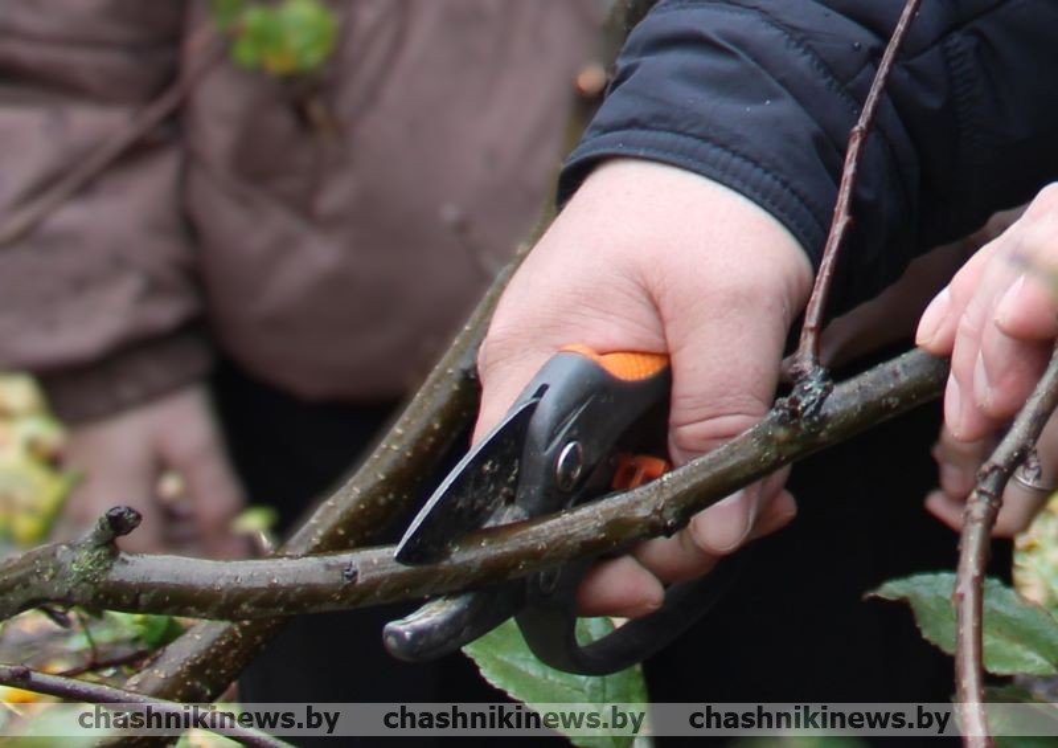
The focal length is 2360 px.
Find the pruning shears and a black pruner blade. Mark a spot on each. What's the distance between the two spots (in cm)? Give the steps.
Pruning shears: at (542, 478), depth ≈ 66.7 cm
Black pruner blade: at (471, 490), depth ≈ 65.5 cm
Gap in the image plane ≈ 2.0 cm
Depth gap = 66.7 − 65.5 = 1.2 cm
Distance = √(gap in the image plane² + depth gap²) = √(2.0² + 1.2²) = 2.3 cm
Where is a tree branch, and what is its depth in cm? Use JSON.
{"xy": [345, 513], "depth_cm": 74.6}
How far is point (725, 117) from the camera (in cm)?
70.2
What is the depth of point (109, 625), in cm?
74.8
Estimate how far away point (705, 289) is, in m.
0.672
